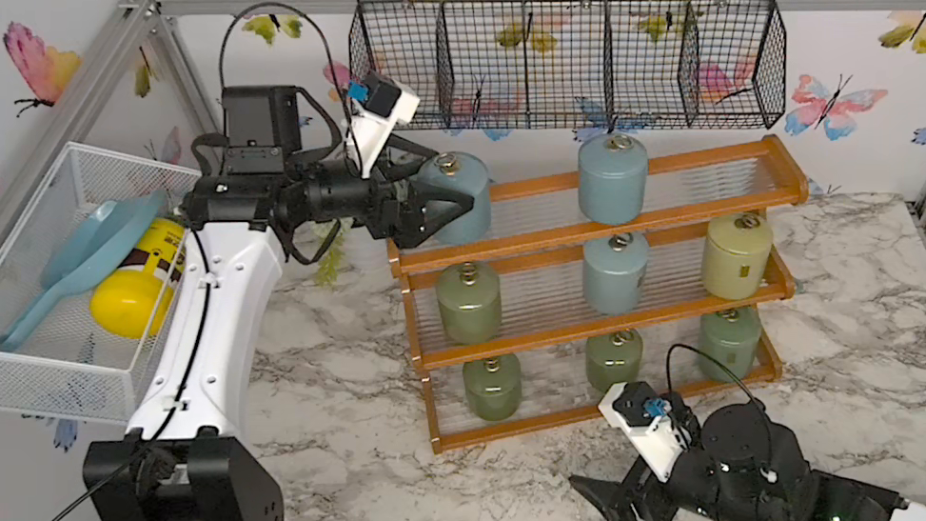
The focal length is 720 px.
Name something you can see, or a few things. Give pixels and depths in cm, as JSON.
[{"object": "yellow-green canister", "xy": [736, 255], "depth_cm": 87.1}]
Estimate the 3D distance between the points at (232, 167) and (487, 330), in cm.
35.1
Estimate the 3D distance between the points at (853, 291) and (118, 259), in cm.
99.4
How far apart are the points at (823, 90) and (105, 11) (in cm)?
100.2
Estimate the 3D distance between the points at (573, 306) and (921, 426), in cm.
50.9
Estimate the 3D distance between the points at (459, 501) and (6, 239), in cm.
55.8
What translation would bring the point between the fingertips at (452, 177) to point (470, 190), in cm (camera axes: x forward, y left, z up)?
-0.8, -2.0, -1.4
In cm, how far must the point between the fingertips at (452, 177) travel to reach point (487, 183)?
3.8
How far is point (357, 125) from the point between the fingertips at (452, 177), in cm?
12.2
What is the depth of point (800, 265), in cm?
116.5
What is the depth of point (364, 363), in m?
1.043
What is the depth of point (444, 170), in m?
0.750
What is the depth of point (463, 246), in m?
0.792
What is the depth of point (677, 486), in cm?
64.8
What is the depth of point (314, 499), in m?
0.911
